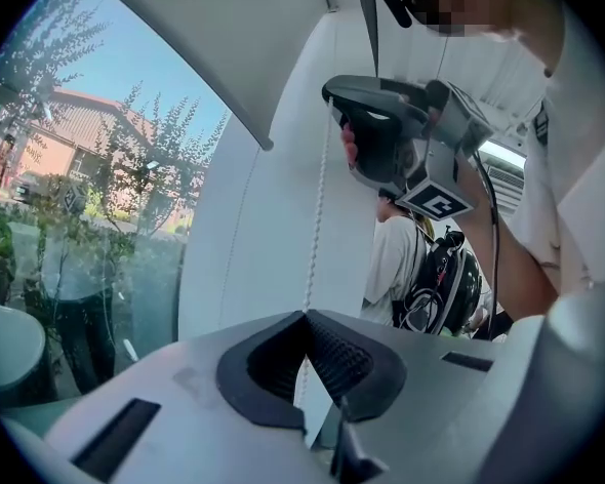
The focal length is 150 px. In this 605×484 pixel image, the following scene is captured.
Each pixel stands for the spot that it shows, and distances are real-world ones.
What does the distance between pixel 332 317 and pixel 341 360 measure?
2.7 centimetres

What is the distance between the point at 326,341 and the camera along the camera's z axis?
79 millimetres

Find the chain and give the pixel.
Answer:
[320, 208]

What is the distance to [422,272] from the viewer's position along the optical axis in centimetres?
48.5

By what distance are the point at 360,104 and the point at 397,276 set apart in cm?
54.4

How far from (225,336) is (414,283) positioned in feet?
2.081

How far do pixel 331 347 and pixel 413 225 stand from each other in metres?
0.614

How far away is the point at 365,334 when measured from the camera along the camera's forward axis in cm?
6.6

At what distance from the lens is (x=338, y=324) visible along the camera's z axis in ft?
0.263

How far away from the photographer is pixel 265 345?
0.065m

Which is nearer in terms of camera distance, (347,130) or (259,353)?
(259,353)

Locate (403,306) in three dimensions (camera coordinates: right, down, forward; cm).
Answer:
(38.3, 24.7, 50.8)

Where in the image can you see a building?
(83,157)

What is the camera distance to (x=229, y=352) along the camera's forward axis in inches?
2.15

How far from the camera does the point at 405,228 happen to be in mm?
506

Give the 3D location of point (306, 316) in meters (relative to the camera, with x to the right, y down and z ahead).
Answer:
(0.002, 0.049, 0.097)

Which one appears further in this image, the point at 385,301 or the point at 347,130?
the point at 385,301

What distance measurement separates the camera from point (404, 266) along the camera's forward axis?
494mm
